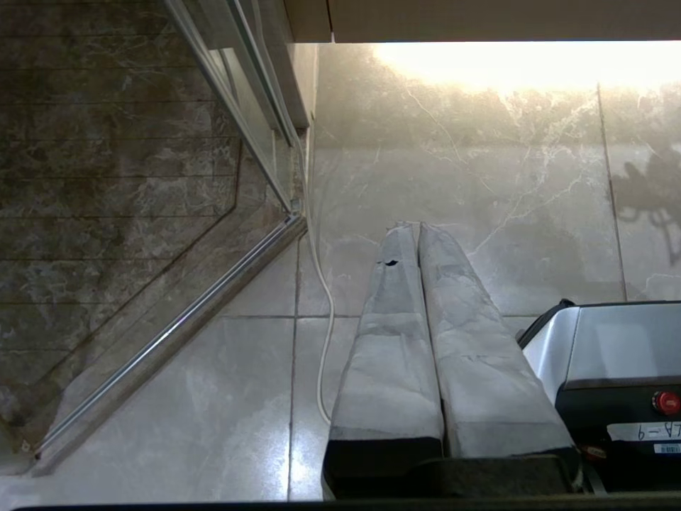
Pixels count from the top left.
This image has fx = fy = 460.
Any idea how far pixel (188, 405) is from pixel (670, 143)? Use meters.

1.009 meters

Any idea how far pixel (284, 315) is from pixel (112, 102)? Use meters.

0.541 meters

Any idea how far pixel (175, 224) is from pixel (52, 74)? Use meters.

0.423 meters

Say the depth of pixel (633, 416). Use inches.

20.2 inches

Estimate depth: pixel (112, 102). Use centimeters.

93.3 centimeters

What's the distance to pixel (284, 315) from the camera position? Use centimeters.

82.1 centimeters

